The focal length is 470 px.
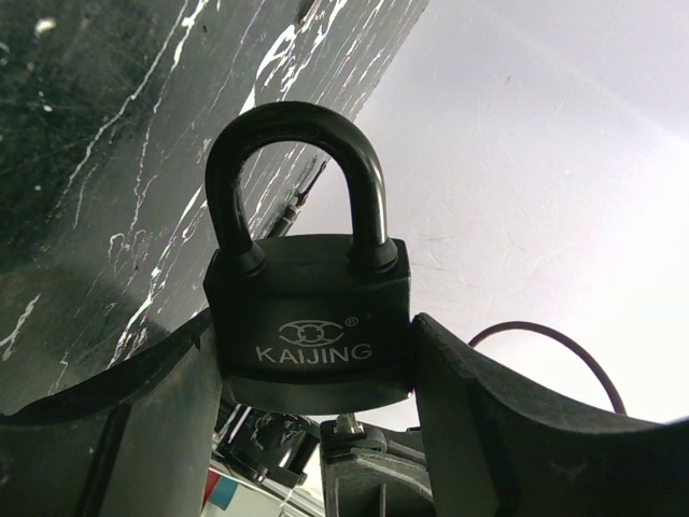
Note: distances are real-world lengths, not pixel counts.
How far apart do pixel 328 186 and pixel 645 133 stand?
17.70 inches

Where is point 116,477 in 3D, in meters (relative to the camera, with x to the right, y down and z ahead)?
(-0.034, 0.033, 0.068)

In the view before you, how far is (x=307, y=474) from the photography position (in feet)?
1.485

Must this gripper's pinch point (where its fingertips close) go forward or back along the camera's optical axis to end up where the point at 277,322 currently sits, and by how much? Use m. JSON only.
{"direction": "back", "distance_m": 0.034}

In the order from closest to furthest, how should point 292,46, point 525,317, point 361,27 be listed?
point 292,46
point 361,27
point 525,317

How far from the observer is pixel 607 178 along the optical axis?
0.677m

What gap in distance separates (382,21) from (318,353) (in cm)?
26.9

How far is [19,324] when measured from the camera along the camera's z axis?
8.4 centimetres

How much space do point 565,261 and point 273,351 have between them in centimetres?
67.4

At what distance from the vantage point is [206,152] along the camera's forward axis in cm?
12.8

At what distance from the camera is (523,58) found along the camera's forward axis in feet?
2.143

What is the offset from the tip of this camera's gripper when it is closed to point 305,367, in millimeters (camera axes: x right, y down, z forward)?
(-2, 10, -25)

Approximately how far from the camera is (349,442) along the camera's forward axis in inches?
7.13

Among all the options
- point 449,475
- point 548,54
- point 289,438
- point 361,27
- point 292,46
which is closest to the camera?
point 449,475

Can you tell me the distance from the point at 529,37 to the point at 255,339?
2.226ft

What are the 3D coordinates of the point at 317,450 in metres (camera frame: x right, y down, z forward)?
(-0.028, 0.192, 0.461)

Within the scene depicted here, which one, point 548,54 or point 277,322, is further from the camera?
point 548,54

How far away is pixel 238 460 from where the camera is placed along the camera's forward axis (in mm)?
433

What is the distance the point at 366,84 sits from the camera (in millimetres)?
491

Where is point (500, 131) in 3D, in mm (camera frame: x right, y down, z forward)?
(220, -180, 671)

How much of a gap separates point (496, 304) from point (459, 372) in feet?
2.156

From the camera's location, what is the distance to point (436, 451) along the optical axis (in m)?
0.112

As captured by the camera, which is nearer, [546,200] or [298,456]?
[298,456]

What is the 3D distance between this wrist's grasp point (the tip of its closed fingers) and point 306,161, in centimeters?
25.6

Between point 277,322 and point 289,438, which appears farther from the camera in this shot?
point 289,438

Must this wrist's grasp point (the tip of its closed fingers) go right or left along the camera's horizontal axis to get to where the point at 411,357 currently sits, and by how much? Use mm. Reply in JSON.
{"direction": "right", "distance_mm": 27}

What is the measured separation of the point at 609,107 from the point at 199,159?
0.697m
